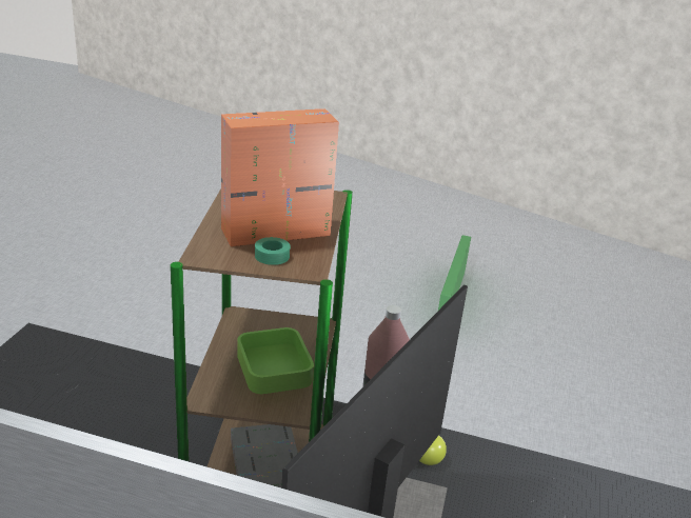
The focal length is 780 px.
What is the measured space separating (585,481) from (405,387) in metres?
0.595

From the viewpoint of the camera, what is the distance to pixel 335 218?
4.314ft

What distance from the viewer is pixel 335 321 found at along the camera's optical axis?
1.540m

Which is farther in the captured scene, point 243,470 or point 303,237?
point 243,470

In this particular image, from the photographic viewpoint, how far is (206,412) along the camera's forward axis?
50.26 inches

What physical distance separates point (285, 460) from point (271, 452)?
0.038m

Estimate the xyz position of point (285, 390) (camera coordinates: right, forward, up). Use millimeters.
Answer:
(-103, 1340, -227)

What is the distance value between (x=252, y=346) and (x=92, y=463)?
2.019ft

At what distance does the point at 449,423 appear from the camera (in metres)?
2.892

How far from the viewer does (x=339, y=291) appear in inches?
59.30

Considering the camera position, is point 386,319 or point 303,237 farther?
point 386,319

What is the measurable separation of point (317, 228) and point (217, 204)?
0.198m

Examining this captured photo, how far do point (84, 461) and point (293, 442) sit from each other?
0.790 m

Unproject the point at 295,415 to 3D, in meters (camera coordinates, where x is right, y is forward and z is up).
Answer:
(-0.083, 1.288, -0.260)

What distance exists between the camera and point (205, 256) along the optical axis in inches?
46.02

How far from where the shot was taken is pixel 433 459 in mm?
1581

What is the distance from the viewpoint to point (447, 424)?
2886 mm

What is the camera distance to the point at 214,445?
159.9cm

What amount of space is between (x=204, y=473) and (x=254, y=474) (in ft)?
2.379

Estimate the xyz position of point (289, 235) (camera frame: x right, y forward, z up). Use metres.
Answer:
(-0.089, 1.229, 0.037)
